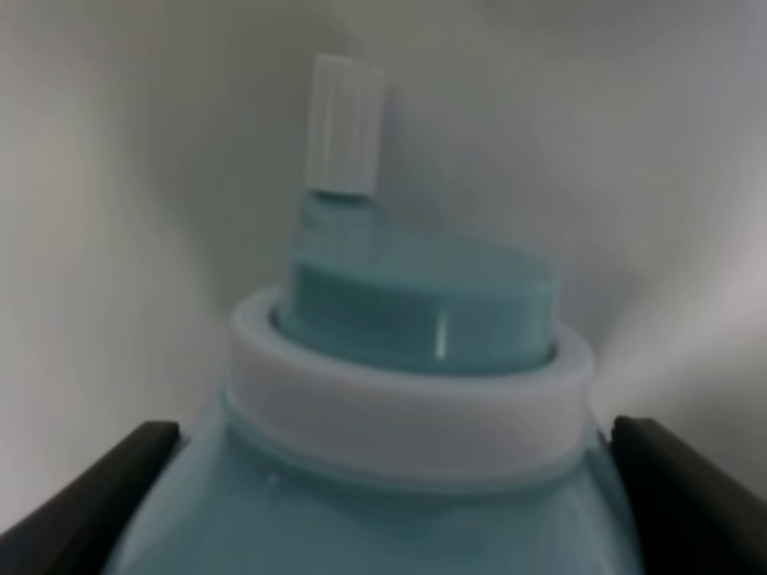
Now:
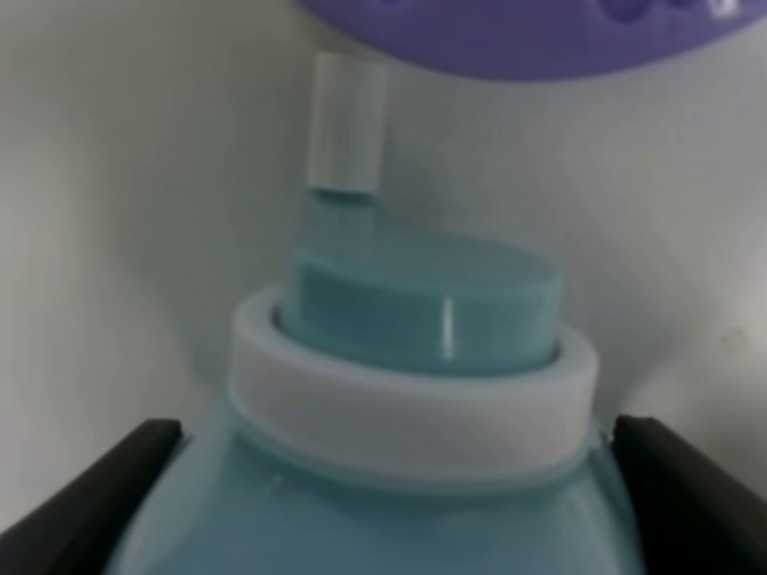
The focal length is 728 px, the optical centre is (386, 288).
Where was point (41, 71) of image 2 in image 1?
out of view
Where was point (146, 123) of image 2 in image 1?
[260, 41]
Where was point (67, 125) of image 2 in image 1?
[182, 40]
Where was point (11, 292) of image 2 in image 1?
[117, 204]
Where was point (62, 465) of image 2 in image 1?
[156, 373]
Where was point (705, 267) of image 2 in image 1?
out of view
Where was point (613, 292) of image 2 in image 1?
[702, 219]
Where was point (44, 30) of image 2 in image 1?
out of view
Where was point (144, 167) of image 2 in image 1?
[254, 84]
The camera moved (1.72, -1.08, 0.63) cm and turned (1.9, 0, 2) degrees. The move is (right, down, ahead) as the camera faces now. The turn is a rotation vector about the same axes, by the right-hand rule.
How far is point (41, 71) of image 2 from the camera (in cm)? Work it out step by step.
Same point in image 1: out of view, so can't triangulate
Estimated depth ≈ 12.6 cm
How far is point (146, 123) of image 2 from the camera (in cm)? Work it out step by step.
Same point in image 1: (260, 41)
Lens distortion: small
Corrected for the turn = (260, 41) rotated by (-1.9, 0, -2) degrees = (253, 72)
Parallax in x = 253 - 146 = 107 px
Pixels from centre = 253 - 386 = -133 px
Depth = (focal length · move right - pixels from centre · move ahead) / parallax = (728 · 1.72 - (-133) · 0.63) / 107 = (1252.16 - (-83.79)) / 107 = 1335.95 / 107 = 12.5 cm
